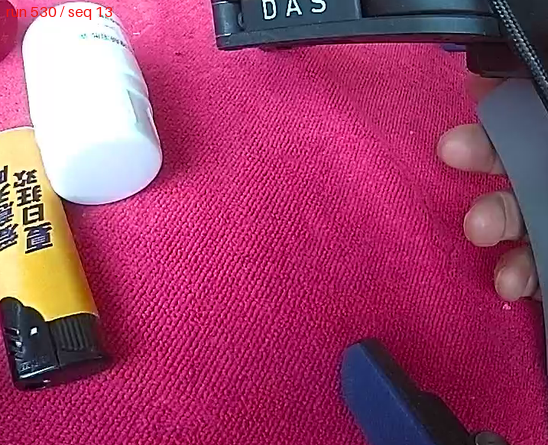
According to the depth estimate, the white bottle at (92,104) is 11.2 cm from the camera.
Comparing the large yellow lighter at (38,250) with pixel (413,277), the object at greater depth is pixel (413,277).
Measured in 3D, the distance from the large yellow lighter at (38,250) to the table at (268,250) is 6.4 cm.
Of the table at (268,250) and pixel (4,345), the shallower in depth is pixel (4,345).
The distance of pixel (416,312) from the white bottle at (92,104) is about 10.9 cm.
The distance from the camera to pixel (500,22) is 8.8 cm.
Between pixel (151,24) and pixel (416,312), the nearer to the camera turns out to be pixel (416,312).
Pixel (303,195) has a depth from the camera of 15.1 cm.
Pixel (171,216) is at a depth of 13.5 cm.
